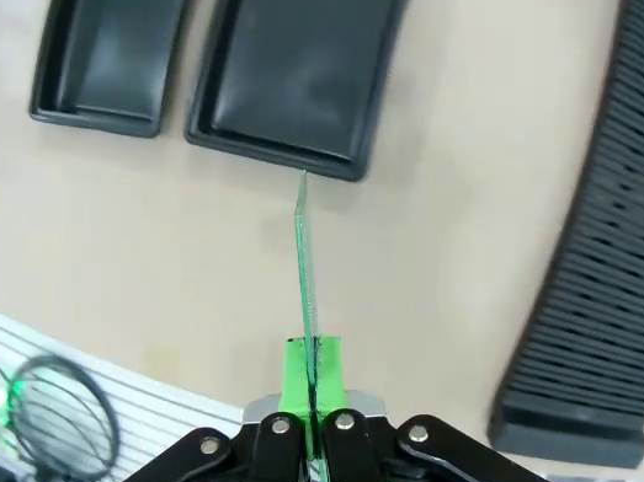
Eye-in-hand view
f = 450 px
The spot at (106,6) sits 32.3 cm from the camera.
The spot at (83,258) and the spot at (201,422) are 31.8 cm apart.
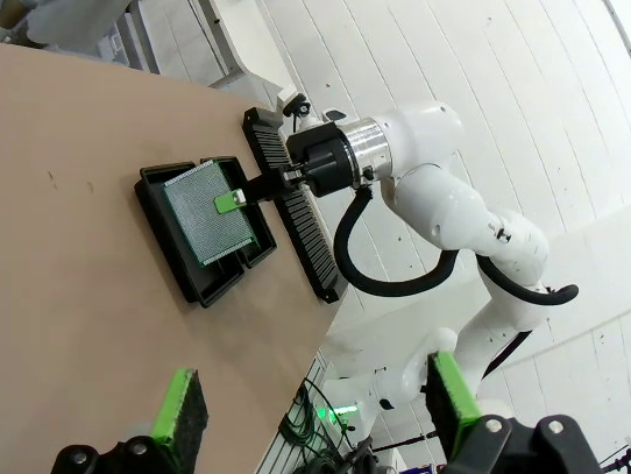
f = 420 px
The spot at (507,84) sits 178.0 cm from the camera.
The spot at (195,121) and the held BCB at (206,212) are 27.6 cm apart.
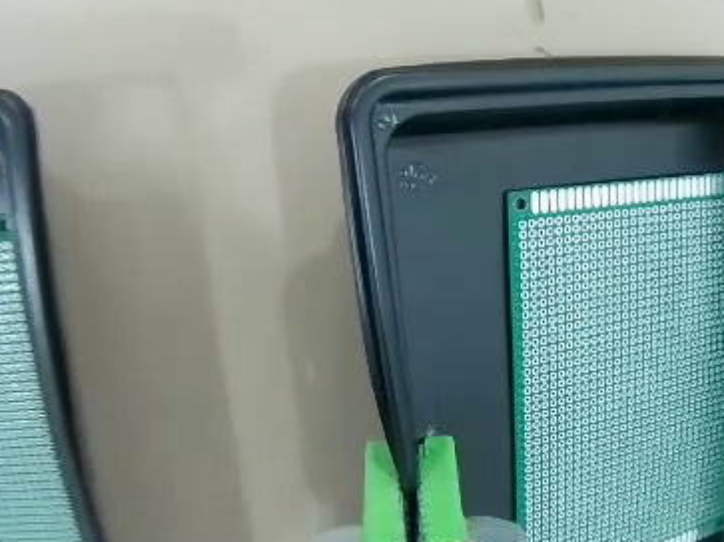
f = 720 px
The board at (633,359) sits 17.8 cm from the camera.
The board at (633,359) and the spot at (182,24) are 14.1 cm apart.
